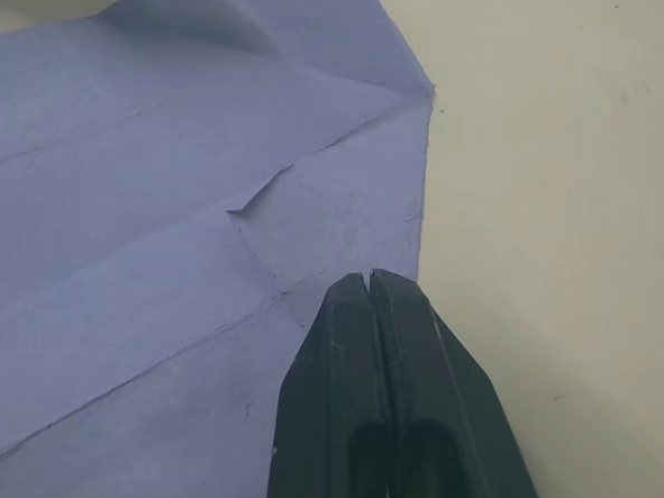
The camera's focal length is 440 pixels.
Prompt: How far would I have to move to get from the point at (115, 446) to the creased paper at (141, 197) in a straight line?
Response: 0.060 m

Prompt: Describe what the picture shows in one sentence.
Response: Dark gripper jaws point toward a creased, bluish-purple sheet that lies on a plain cream-colored surface.

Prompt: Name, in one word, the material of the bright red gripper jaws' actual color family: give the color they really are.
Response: Black

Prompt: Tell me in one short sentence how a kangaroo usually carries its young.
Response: A mother kangaroo carries her joey in a pouch on her belly.

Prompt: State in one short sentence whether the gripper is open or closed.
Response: The gripper is closed, or very nearly so.

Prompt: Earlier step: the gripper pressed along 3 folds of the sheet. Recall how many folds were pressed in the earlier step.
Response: 3 folds

